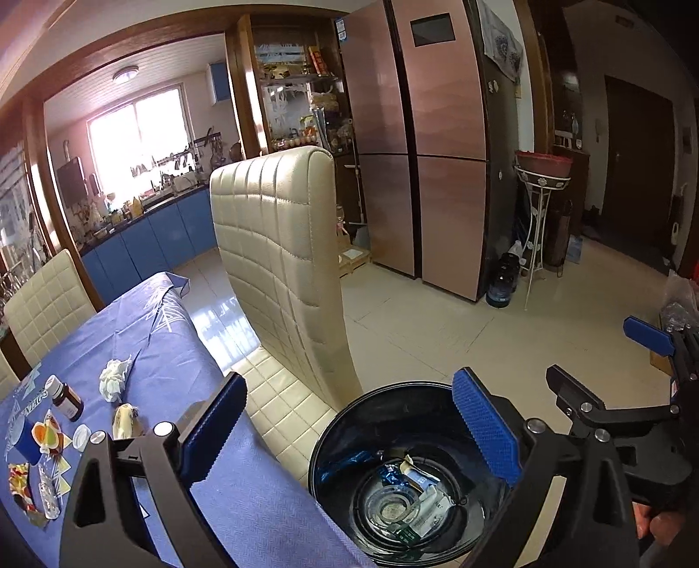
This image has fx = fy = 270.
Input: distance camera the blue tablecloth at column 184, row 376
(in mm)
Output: It's about 274 mm away.
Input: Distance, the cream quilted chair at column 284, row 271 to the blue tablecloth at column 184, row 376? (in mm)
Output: approx 197 mm
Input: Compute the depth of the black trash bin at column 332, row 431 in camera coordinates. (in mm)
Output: 277 mm or so.
